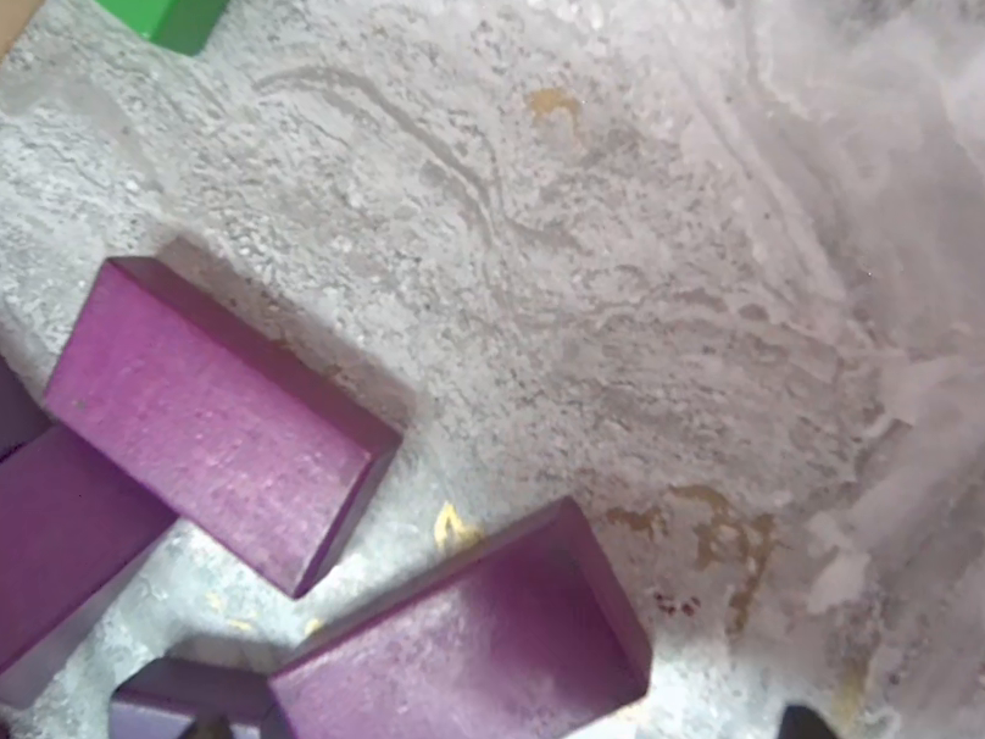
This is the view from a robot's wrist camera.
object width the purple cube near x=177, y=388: 3.2 centimetres
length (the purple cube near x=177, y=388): 6.0 centimetres
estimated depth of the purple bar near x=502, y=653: 13.1 centimetres
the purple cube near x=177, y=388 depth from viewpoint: 14.2 centimetres
